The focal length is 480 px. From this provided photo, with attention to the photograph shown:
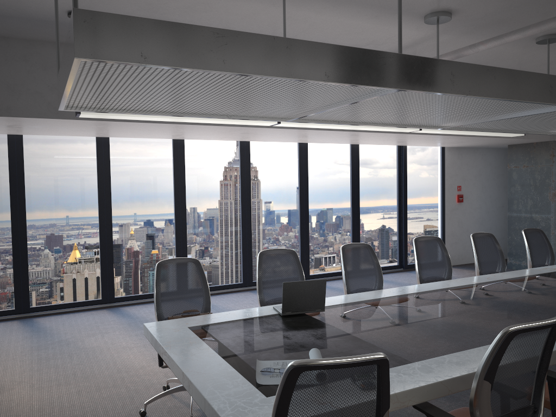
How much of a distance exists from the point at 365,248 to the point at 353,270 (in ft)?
1.00

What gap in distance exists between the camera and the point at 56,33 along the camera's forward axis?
3.06 metres

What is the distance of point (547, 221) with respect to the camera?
913 centimetres

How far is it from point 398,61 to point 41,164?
19.2ft

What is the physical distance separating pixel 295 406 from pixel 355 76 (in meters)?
1.61

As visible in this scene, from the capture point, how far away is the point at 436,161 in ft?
33.3

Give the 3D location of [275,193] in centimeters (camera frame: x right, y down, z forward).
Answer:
(-4, -26, 853)

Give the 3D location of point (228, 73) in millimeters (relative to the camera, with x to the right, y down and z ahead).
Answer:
(-222, -610, 2178)

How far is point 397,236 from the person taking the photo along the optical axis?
9.83m

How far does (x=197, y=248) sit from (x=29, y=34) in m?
4.08

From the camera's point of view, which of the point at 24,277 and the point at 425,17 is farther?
the point at 24,277

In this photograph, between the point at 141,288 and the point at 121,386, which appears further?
the point at 141,288

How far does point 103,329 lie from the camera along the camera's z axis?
6118 mm

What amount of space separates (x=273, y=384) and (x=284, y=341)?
0.69 meters

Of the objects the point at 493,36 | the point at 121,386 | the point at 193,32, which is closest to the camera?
the point at 193,32

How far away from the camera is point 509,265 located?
9.91 m

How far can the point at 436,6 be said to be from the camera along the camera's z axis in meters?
4.27

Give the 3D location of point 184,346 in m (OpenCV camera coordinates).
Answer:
(-0.61, 0.90, 3.13)

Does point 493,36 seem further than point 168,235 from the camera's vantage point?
No

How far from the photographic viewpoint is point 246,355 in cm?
295

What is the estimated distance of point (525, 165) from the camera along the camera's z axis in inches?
374

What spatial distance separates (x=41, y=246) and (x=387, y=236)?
6.26m

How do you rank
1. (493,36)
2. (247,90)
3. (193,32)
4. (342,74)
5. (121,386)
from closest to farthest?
(193,32), (342,74), (247,90), (121,386), (493,36)
